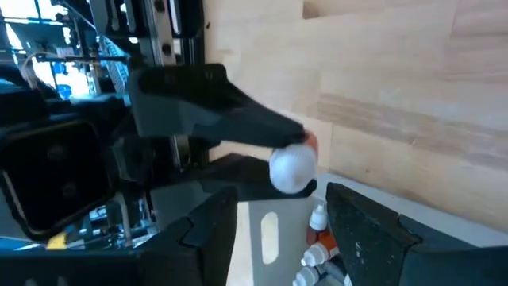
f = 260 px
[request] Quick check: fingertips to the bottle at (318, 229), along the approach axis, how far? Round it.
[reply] About 11 centimeters.
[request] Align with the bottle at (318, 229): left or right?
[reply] Right.
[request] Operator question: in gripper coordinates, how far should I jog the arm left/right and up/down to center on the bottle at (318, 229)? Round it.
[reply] 5 centimeters to the right, 10 centimeters down.
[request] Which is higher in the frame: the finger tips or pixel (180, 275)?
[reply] The finger tips.
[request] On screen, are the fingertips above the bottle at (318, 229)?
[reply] Yes.
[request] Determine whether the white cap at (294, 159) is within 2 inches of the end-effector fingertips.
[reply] Yes.
